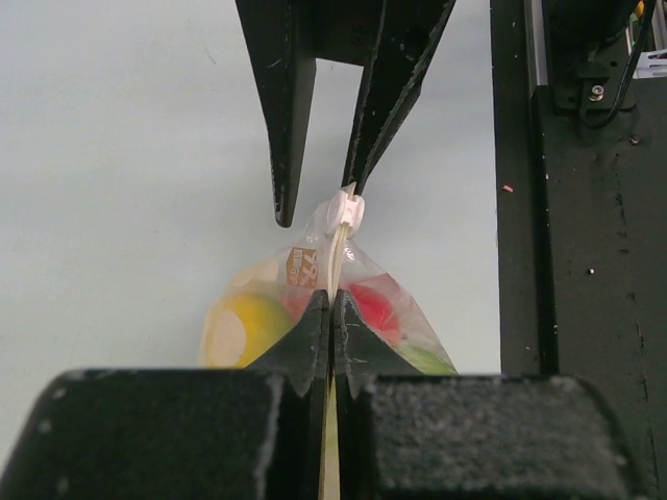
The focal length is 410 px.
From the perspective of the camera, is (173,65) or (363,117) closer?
(363,117)

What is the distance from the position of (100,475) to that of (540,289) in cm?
35.7

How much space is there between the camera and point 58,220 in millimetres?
397

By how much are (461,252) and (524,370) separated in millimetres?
105

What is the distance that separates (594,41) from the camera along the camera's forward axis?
0.37m

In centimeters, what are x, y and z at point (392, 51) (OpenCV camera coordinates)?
(1.6, -5.8, 11.9)

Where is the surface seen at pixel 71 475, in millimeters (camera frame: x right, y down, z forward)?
(-19, 16, 28)

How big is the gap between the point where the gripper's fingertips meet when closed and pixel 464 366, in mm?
205

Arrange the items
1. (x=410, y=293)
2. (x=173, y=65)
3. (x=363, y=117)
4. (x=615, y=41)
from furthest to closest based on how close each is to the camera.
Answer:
1. (x=173, y=65)
2. (x=615, y=41)
3. (x=410, y=293)
4. (x=363, y=117)

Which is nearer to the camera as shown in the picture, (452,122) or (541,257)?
(541,257)

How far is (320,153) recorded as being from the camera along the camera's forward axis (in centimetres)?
38.7

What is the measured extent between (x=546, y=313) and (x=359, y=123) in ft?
0.88

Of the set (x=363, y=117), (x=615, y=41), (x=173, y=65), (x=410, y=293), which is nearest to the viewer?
(x=363, y=117)

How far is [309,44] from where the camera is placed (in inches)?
5.87

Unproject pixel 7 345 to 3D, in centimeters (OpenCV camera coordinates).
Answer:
(-29.8, 8.9, 35.9)

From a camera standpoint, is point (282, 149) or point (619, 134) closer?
point (282, 149)

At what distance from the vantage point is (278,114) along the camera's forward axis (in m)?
0.14

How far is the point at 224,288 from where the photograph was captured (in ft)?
1.16

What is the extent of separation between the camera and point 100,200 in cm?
39.9

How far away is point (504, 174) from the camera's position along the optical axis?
36.7cm

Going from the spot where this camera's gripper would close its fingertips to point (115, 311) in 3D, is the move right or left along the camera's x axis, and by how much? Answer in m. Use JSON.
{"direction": "left", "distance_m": 0.198}

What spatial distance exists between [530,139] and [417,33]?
313mm

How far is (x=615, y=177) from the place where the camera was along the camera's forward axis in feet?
1.12

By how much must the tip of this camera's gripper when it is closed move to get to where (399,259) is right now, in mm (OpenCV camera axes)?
(56, -8, 196)

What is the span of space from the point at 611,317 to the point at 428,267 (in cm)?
14.4

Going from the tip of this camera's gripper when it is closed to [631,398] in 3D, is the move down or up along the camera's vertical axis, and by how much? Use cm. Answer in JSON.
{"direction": "down", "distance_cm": 9.2}

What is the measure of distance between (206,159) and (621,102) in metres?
0.38
